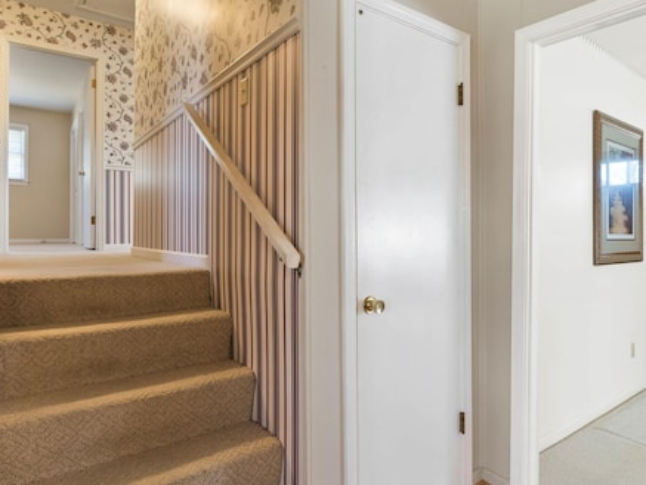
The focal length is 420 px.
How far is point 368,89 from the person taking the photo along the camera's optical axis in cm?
166

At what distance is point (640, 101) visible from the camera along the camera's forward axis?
3.32 meters

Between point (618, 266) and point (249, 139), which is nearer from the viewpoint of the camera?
point (249, 139)

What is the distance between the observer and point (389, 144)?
1.73m

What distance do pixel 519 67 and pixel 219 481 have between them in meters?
2.10

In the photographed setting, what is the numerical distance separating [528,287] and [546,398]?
0.95 meters

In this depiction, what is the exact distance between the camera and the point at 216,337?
204 centimetres

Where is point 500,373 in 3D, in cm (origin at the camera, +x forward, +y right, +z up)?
(200, 85, -62)

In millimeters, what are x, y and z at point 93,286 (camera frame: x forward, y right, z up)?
(2037, -1073, -203)

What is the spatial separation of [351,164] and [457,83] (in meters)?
0.77

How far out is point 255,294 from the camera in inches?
73.9

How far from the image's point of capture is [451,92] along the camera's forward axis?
1935 mm

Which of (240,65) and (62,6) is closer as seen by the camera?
(240,65)

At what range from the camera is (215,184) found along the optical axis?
87.8 inches

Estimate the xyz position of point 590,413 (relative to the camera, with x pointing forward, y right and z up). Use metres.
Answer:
(2.76, 1.77, -1.13)

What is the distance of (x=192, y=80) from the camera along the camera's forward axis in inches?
98.4

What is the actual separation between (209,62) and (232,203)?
820 millimetres

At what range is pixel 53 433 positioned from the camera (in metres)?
1.48

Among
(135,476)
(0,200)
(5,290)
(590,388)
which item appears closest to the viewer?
(135,476)

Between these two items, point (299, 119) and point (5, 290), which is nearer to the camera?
point (299, 119)

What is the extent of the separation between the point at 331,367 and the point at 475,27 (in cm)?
174

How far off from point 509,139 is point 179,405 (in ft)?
5.99

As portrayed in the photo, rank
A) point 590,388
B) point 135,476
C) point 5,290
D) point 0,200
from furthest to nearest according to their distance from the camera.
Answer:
point 0,200 → point 590,388 → point 5,290 → point 135,476
